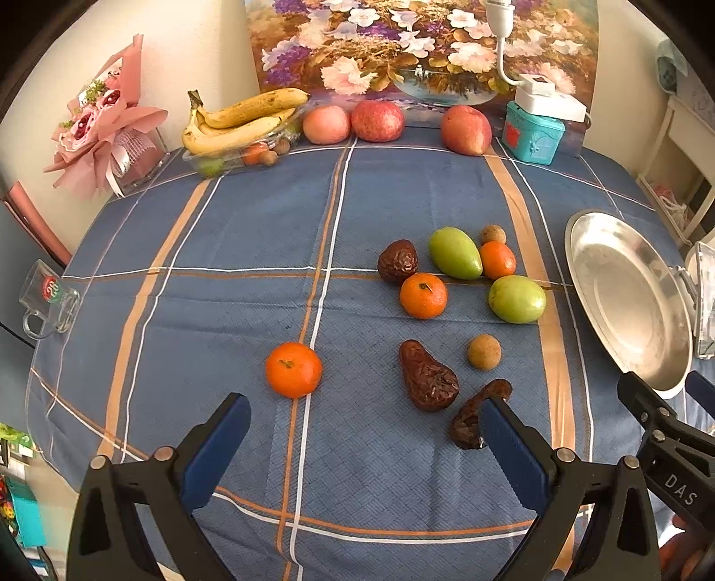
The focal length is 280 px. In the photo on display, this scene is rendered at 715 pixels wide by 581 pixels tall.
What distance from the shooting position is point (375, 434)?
0.583ft

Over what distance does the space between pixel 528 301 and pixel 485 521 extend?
0.168m

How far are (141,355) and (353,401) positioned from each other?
22.8 cm

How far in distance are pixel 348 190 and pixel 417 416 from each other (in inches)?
9.77

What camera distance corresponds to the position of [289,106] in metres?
0.301

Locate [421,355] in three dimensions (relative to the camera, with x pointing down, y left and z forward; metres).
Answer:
(0.028, -0.040, 0.182)

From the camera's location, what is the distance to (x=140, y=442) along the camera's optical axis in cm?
17.6

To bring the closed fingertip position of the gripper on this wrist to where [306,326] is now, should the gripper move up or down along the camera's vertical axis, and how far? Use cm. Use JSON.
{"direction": "up", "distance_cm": 2.4}

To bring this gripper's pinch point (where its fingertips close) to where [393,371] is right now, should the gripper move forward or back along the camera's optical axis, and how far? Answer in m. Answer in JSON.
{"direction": "forward", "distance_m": 0.068}

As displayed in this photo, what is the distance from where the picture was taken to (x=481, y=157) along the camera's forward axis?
31.8 centimetres

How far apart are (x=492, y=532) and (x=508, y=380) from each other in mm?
120

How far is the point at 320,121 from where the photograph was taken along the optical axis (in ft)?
1.054

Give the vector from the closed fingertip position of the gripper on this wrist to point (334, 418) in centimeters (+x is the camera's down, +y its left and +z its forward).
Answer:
(4.0, 1.9, 5.5)

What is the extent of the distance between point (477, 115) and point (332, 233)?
0.266 m

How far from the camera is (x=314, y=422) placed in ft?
0.607

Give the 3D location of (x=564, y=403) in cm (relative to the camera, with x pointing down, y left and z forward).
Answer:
(7.3, -16.5, 17.1)

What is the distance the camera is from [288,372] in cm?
17.5

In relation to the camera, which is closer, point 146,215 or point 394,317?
point 394,317

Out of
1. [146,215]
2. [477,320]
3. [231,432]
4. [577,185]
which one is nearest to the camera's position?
[231,432]

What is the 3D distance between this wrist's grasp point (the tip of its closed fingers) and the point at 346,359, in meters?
0.076

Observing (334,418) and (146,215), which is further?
(146,215)

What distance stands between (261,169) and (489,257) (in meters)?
0.328

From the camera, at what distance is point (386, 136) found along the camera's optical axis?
1.091 ft

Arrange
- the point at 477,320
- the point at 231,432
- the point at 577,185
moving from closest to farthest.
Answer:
the point at 231,432
the point at 477,320
the point at 577,185

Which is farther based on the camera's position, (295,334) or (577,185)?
(577,185)

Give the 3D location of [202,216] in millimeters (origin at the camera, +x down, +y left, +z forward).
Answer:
(-131, 214, 307)

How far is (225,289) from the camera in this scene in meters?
0.246
